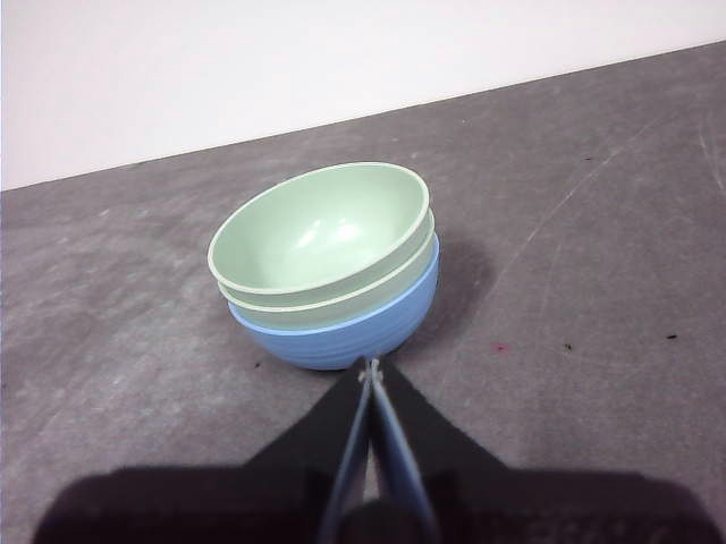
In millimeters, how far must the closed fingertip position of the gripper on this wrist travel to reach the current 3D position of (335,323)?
134

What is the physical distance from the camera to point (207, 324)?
39.9 centimetres

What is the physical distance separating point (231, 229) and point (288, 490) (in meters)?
0.305

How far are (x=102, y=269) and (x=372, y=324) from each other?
15.17 inches

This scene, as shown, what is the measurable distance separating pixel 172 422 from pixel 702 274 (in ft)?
1.094

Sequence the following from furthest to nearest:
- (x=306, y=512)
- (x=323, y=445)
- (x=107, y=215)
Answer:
(x=107, y=215), (x=323, y=445), (x=306, y=512)

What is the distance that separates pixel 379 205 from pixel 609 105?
33.5cm

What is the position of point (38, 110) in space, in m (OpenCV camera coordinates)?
(-0.530, -0.254, 0.813)

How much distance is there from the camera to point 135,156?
839mm

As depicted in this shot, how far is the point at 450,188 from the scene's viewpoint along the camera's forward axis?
48.9 centimetres

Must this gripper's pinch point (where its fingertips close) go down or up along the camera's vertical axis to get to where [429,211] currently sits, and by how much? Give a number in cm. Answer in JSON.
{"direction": "up", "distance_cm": 5.9}

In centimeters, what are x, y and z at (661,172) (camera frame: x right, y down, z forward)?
(23.4, -7.9, 41.5)

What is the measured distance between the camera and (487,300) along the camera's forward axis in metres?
0.339

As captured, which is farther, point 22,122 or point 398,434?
point 22,122

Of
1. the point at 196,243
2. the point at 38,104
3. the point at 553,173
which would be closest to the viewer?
the point at 553,173

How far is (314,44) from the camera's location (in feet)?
2.318

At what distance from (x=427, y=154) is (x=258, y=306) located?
1.186ft

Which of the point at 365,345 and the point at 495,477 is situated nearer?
the point at 495,477

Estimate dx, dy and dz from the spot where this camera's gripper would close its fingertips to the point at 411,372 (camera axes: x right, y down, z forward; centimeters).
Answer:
(2.3, 3.5, 16.9)

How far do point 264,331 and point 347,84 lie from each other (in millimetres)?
544

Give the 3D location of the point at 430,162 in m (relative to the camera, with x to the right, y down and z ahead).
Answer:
(0.063, -0.117, 0.554)

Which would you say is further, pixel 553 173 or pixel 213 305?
pixel 553 173

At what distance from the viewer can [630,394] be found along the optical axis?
0.252 metres

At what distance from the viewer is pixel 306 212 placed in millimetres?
398

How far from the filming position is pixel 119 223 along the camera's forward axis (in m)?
0.638

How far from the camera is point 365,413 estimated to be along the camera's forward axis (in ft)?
0.365

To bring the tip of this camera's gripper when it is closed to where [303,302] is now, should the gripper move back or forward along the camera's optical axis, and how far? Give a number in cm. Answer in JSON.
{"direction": "forward", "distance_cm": 12.5}
